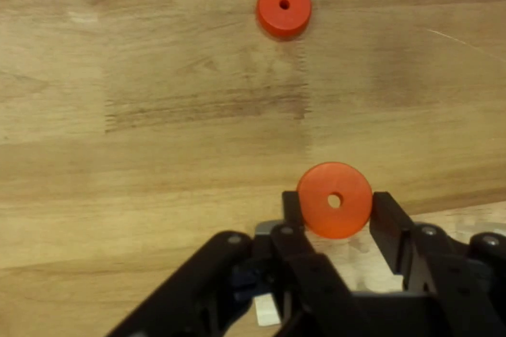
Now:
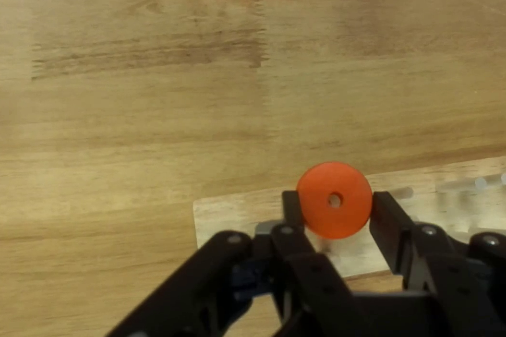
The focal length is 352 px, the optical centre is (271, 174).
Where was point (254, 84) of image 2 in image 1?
[298, 134]
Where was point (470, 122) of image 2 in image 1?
[487, 167]
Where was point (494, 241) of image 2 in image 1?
on the gripper
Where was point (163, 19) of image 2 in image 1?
[218, 76]
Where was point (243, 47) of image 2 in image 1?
[288, 100]
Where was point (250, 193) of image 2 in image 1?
hidden
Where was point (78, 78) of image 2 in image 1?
[145, 131]
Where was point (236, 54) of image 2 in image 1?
[282, 107]
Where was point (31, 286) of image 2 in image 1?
[112, 313]
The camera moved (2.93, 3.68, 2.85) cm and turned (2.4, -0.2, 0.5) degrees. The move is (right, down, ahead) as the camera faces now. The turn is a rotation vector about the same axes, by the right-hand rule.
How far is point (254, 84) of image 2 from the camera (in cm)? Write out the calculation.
Same point in image 1: (298, 134)
Lens distortion: small
Without the rotation = (298, 134) rotated by (-2.4, 0.2, -0.5) degrees = (299, 149)
Parallax in y = 149 - 84 = 65 px
Pixels from centre = 149 - 174 = -25 px
Depth = (focal length × move down - pixels from centre × move ahead) / parallax = (352 × 3.68 - (-25) × 2.85) / 65 = (1295.36 - (-71.25)) / 65 = 1366.61 / 65 = 21.0 cm
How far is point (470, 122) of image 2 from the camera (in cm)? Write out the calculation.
Same point in image 1: (487, 167)
Lens distortion: small
Without the rotation = (487, 167) rotated by (-2.4, 0.2, -0.5) degrees = (489, 180)
Parallax in y = 180 - 122 = 58 px
Pixels from centre = 180 - 174 = 6 px
Depth = (focal length × move down - pixels from centre × move ahead) / parallax = (352 × 3.68 - 6 × 2.85) / 58 = (1295.36 - 17.1) / 58 = 1278.26 / 58 = 22.0 cm
